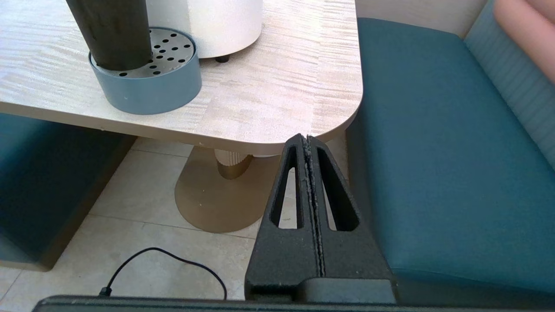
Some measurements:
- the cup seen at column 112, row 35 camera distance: 27.8 cm
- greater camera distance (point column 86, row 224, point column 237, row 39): point column 86, row 224
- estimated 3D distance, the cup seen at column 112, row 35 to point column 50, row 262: 94.4 cm
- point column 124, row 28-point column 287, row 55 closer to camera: point column 124, row 28
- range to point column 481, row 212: 64.5 cm
